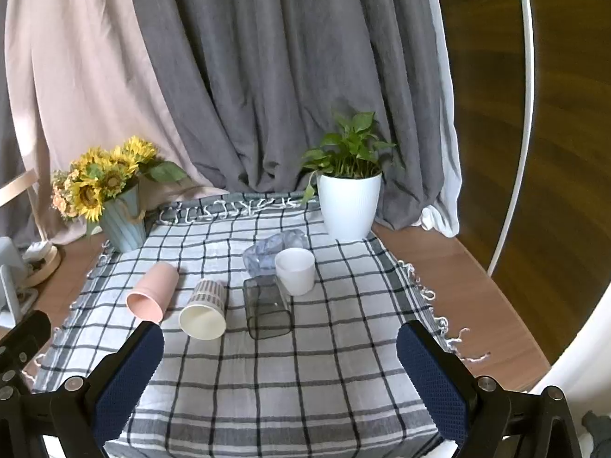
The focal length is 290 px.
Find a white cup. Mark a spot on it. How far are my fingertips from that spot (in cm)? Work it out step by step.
Where the fingertips would meet: pixel (281, 319), depth ≈ 12.9 cm
White cup: pixel (295, 264), depth ≈ 48.1 cm
Ahead = object depth − fingertip depth = 48.1 − 12.9 = 35.2 cm
Right of the fingertips ≈ 2.6 cm
Down from the fingertips ≈ 0.5 cm
Distance = √(ahead² + right² + down²) = √(35.2² + 2.6² + 0.5²) = 35.3 cm
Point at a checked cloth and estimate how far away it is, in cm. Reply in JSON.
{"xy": [276, 386], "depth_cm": 35.3}
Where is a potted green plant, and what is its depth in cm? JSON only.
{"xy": [347, 187], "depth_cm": 54.0}
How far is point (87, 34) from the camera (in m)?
0.460
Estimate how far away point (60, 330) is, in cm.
44.2
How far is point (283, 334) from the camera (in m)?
0.431
